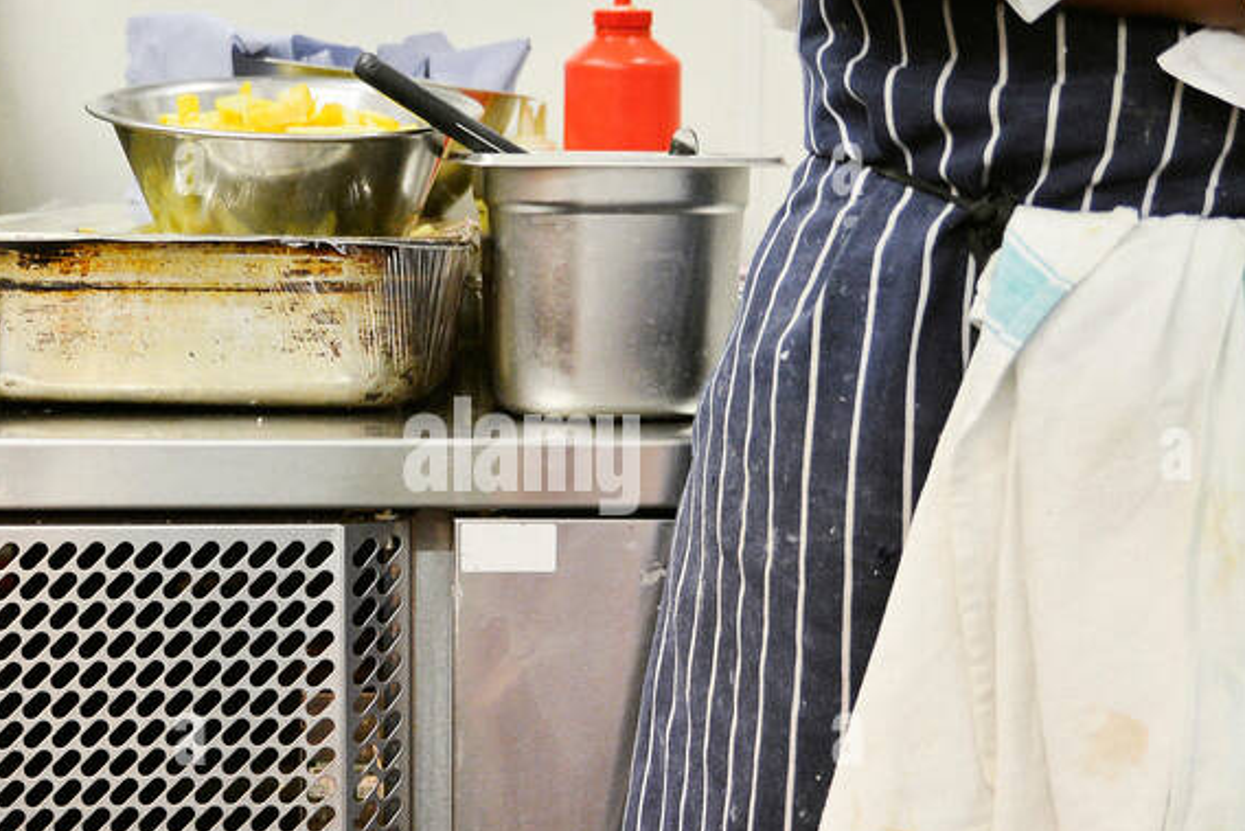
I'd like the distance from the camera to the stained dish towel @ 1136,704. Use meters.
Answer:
1.347
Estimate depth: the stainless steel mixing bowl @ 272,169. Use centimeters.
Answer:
173.6
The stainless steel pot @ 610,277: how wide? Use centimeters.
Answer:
19.0
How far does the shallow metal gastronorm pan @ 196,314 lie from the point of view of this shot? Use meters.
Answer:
1.689
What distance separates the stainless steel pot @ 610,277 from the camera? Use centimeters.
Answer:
167.5
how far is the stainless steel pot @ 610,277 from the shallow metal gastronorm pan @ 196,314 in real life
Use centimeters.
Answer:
26.0
